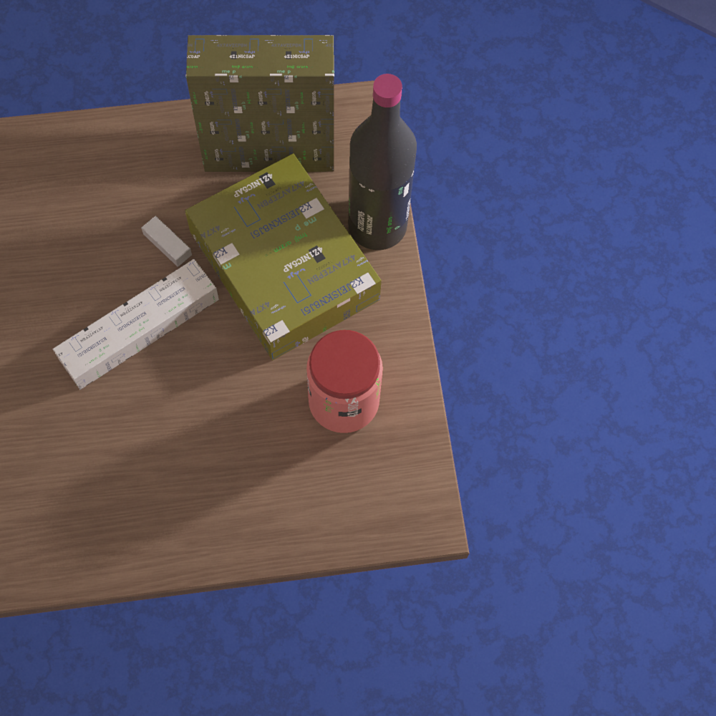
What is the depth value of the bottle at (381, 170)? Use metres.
1.31 meters
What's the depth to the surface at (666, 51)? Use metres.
2.64 meters
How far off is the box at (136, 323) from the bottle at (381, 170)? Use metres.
0.35 meters
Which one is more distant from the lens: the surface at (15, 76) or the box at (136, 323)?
the surface at (15, 76)
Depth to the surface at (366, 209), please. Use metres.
1.39 meters
